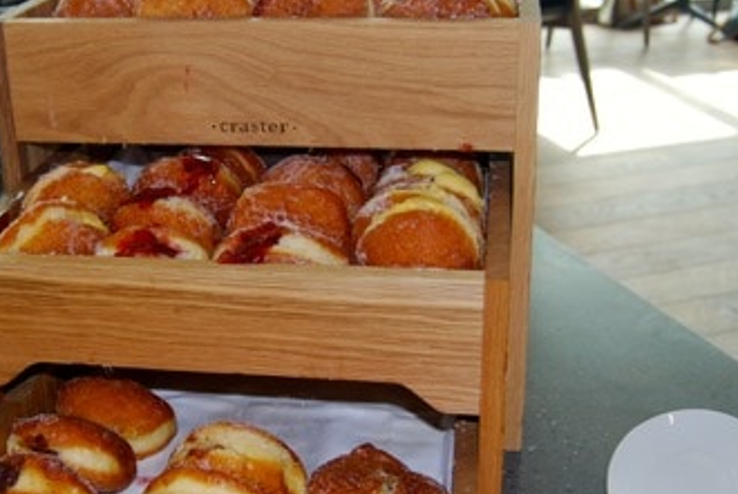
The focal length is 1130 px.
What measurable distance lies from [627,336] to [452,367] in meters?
0.53

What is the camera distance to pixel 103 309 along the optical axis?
2.65ft

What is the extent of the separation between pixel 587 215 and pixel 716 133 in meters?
1.17

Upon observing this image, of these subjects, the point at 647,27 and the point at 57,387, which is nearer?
the point at 57,387

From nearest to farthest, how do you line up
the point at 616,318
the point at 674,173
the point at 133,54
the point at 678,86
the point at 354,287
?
1. the point at 354,287
2. the point at 133,54
3. the point at 616,318
4. the point at 674,173
5. the point at 678,86

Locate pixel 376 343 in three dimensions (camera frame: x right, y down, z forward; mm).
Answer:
(5, 66, 781)

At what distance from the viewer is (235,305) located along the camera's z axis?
0.79m

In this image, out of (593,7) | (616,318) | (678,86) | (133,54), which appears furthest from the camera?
(593,7)

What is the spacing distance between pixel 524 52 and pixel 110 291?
363mm

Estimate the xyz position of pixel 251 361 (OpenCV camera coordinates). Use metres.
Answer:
(-0.08, 0.08, 0.80)

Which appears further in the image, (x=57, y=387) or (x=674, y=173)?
(x=674, y=173)

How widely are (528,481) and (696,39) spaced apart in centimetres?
572

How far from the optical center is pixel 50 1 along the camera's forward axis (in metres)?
1.07

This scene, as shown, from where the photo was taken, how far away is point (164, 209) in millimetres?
934

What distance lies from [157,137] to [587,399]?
0.50m

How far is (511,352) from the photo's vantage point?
3.29ft

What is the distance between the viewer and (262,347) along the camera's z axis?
795 millimetres

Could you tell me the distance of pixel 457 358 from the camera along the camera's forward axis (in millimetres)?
777

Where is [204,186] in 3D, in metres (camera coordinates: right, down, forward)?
(-0.15, -0.05, 1.01)

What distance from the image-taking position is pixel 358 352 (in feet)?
2.57

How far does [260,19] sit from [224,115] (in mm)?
85

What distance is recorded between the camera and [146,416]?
929 mm

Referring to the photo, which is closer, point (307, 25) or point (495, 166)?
point (307, 25)
